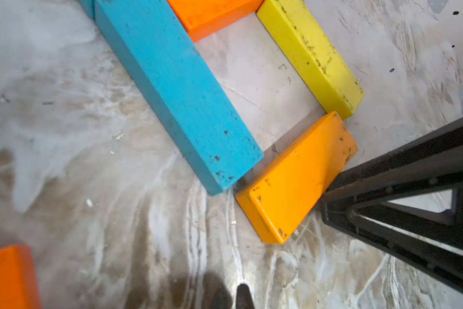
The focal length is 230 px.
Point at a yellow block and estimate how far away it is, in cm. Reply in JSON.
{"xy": [286, 18], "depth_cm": 13.9}
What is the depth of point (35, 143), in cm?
8.1
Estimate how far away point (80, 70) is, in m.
0.09
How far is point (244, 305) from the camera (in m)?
0.08
